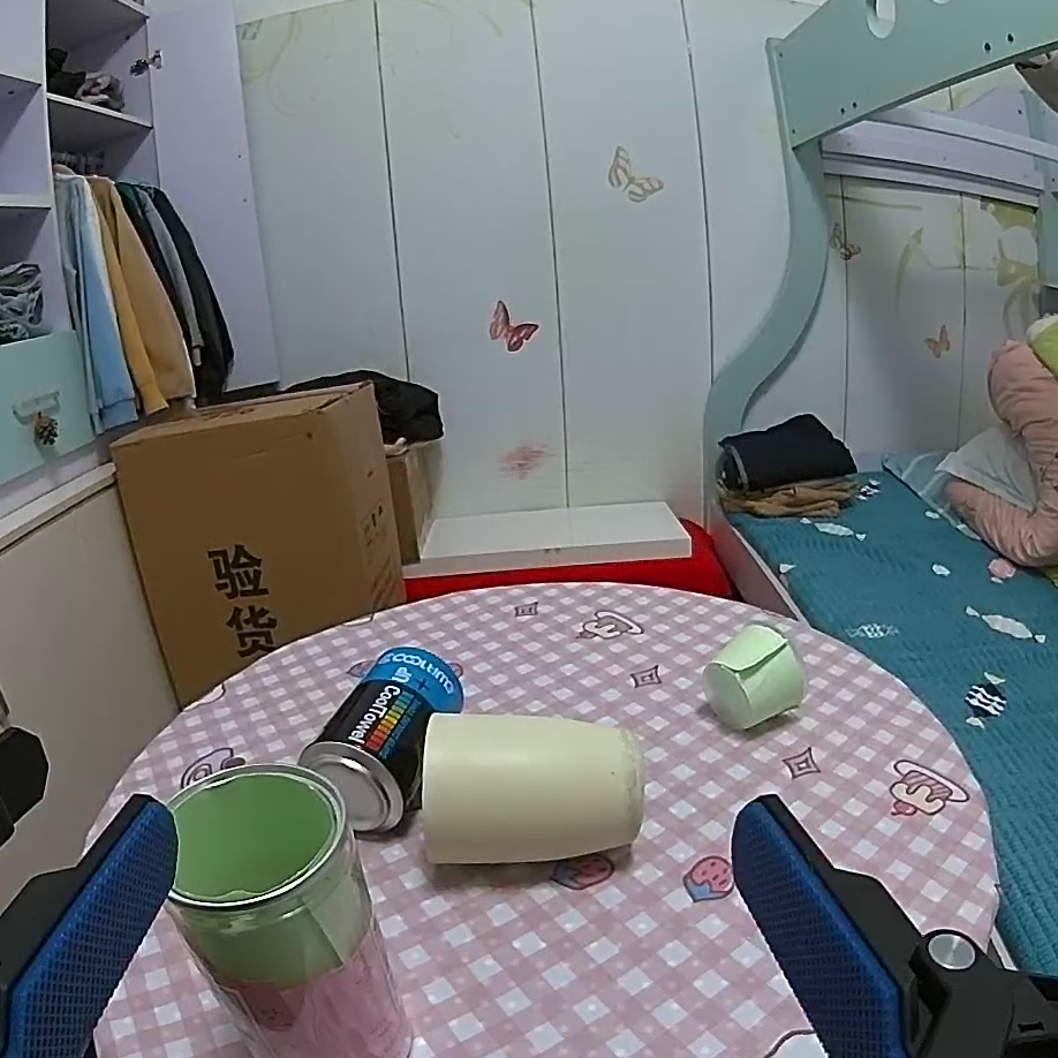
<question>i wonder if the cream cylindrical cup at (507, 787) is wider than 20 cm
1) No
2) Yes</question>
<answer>1</answer>
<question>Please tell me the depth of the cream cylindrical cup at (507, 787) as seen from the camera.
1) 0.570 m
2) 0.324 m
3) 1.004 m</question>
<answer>2</answer>
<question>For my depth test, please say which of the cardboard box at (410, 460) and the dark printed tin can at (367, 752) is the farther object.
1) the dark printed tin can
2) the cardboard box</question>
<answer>2</answer>
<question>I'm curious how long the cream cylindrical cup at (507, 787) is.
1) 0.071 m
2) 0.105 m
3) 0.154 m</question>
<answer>2</answer>
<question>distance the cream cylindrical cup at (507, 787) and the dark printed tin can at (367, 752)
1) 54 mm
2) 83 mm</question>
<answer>2</answer>
